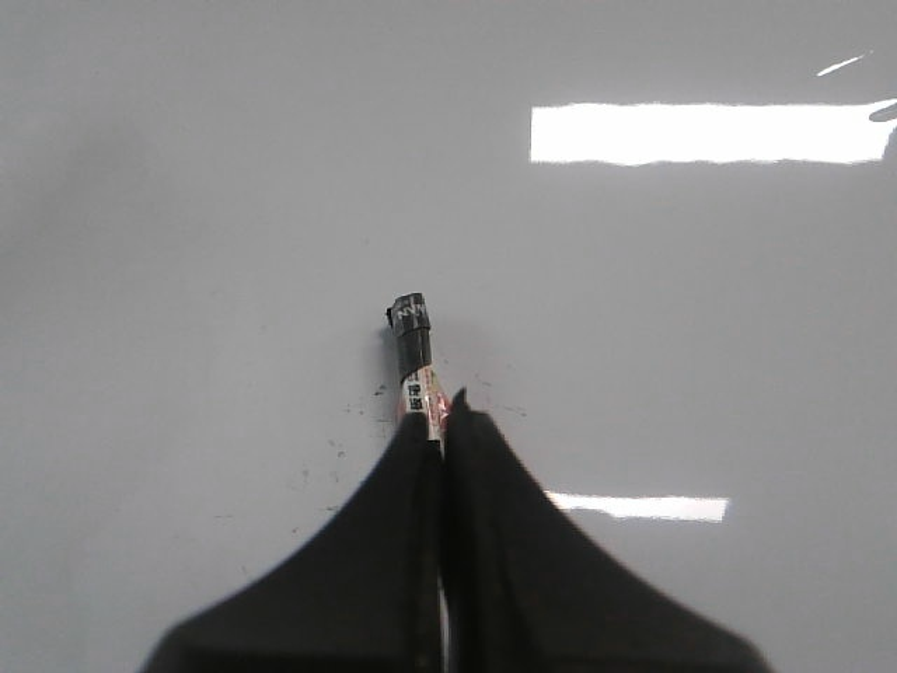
> whats the distance gripper tips -> the whiteboard at pixel (x=212, y=211)
(1) 0.332 metres
(2) 0.215 metres
(3) 0.513 metres
(4) 0.140 metres
1
> From the tips of the fingers, how far forward along the approach axis is the marker at pixel (x=414, y=344)?
(1) 0.328 metres
(2) 0.233 metres
(3) 0.165 metres
(4) 0.462 metres
2
> How far should you strafe to line up with the marker at pixel (x=414, y=344)?
Left by 0.015 metres.
